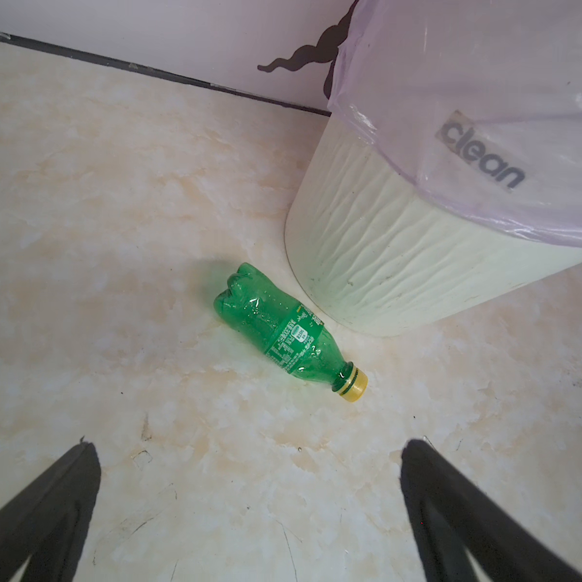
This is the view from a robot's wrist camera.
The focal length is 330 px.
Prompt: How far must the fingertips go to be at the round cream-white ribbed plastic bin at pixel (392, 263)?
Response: ~220mm

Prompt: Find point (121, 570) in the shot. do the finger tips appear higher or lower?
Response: higher

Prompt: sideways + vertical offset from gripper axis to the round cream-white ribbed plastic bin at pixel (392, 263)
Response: 122mm to the right and 23mm down

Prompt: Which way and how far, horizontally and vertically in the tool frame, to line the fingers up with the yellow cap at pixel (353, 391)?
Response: 102mm to the right and 137mm down

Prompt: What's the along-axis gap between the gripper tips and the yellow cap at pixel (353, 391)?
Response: ~164mm

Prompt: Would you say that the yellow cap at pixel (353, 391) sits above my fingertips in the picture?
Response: yes

